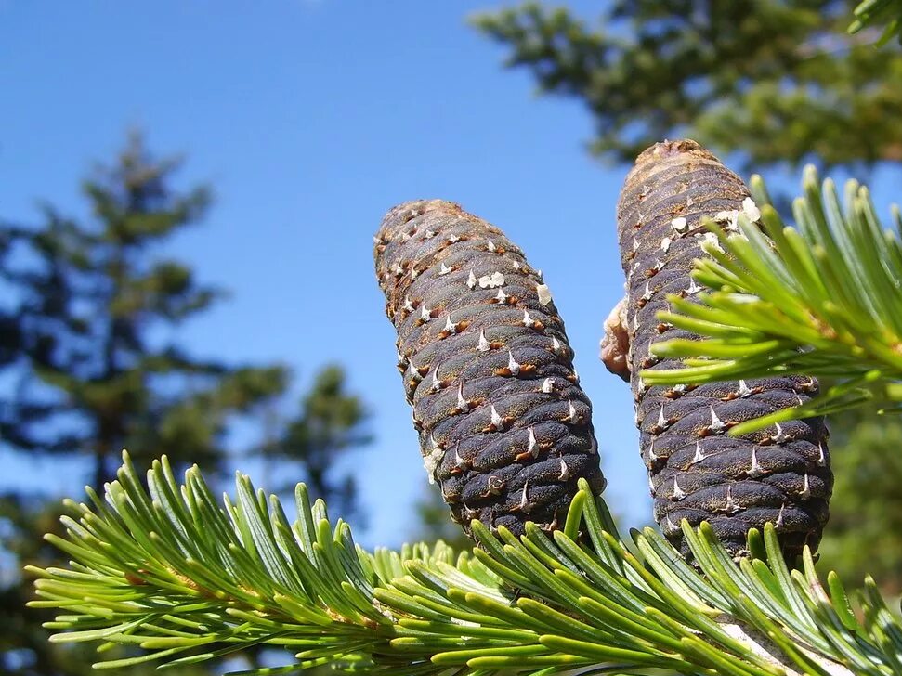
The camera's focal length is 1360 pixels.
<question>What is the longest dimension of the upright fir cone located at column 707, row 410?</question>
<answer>7.9cm</answer>
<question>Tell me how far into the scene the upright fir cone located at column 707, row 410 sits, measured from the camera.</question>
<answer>24.8cm</answer>
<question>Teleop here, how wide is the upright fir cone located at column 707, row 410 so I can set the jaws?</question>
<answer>3.4cm</answer>
